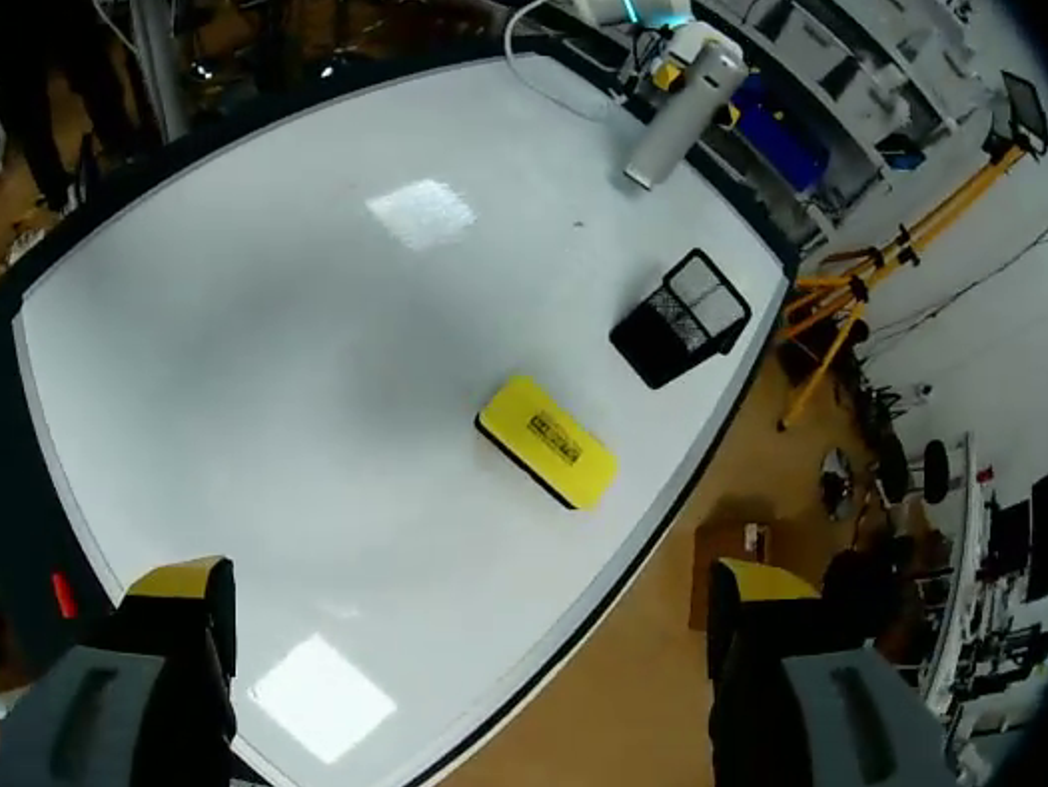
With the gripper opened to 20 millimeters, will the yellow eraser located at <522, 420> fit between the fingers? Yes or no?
no

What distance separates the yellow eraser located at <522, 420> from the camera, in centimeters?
Close to 30.5 centimeters.

